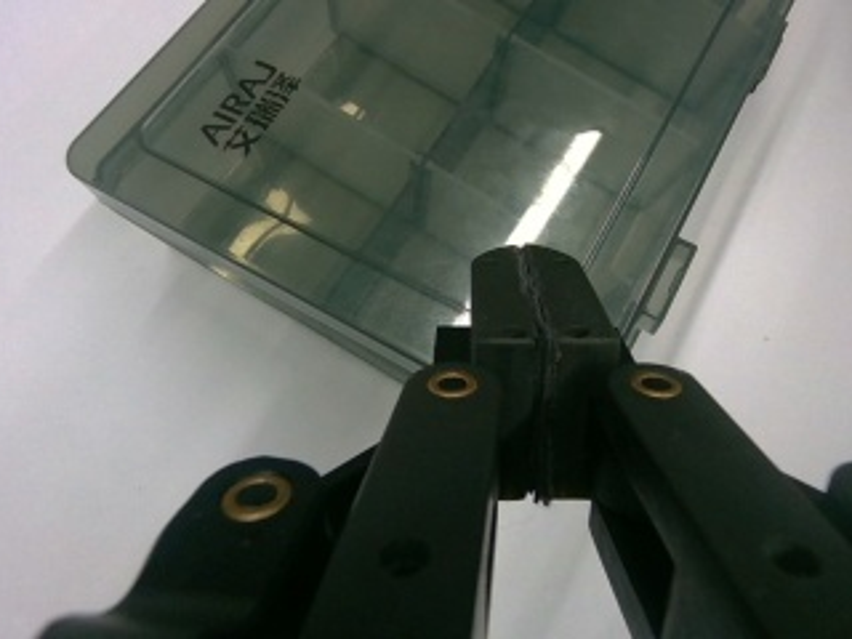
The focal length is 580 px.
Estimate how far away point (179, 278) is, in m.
0.18
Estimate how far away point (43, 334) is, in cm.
16.8
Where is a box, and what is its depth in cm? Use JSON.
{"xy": [448, 158], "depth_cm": 19.8}
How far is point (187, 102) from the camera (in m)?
0.15
